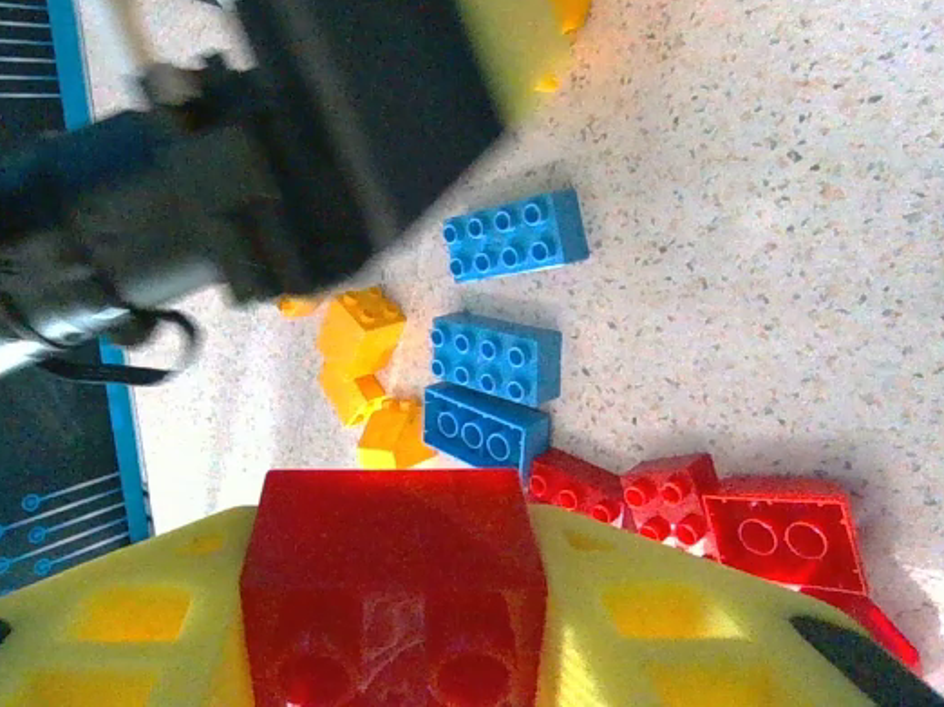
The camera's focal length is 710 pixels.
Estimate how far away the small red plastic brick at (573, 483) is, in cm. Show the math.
Actual span: about 4.1 cm
Edge pixels: (532, 471), (622, 498)
Apparent span = sqrt((622 - 532)^2 + (498 - 471)^2) = 94 px
Distance = focal length * actual span / apparent span = 710 * 4.1 / 94 = 31.0 cm
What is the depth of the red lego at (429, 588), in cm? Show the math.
Actual span: about 3.1 cm
Edge pixels: (241, 588), (545, 588)
Apparent span = 545 - 241 = 304 px
Distance = focal length * actual span / apparent span = 710 * 3.1 / 304 = 7.2 cm
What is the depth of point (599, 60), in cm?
28.9
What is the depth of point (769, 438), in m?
0.26
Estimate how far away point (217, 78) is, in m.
0.19
